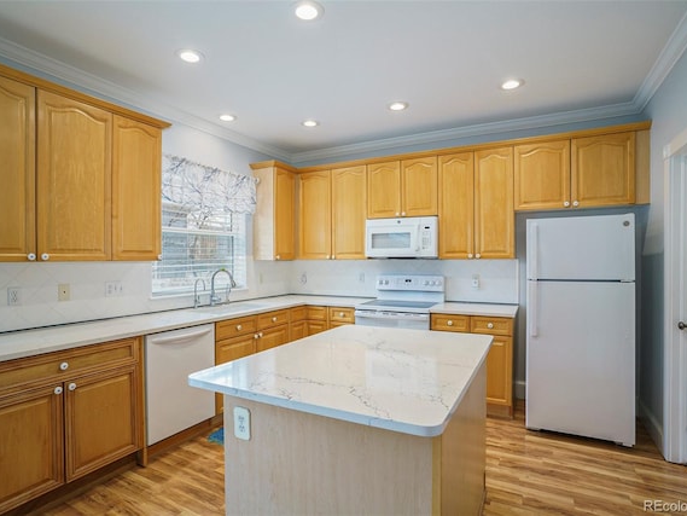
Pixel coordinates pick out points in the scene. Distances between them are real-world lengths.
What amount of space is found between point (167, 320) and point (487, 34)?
9.30ft

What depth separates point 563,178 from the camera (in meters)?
3.39

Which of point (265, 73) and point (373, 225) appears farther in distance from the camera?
point (373, 225)

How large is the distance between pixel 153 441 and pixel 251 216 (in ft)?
8.09

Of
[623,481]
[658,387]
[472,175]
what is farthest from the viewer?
[472,175]

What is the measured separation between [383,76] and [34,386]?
2858 millimetres

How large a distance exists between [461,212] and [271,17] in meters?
2.44

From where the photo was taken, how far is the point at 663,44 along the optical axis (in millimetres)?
2406

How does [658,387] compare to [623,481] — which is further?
[658,387]

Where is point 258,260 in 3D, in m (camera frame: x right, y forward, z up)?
(-0.96, 4.41, -0.03)

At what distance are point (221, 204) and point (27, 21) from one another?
1992 mm

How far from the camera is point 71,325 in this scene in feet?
8.54

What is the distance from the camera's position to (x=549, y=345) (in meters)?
3.05

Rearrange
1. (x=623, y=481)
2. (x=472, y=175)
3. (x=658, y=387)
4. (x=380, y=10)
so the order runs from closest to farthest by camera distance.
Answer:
(x=380, y=10), (x=623, y=481), (x=658, y=387), (x=472, y=175)

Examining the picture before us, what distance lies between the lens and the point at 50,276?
8.34ft

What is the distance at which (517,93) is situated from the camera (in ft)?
10.3

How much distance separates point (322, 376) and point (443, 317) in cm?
230

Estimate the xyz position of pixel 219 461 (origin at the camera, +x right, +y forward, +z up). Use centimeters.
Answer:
(-85, 265, -139)

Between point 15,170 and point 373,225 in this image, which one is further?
point 373,225

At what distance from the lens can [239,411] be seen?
4.79 feet

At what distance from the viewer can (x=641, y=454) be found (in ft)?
9.06

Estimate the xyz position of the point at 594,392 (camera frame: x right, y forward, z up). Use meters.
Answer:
(1.86, 2.93, -0.99)

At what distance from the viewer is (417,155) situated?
3.97 meters
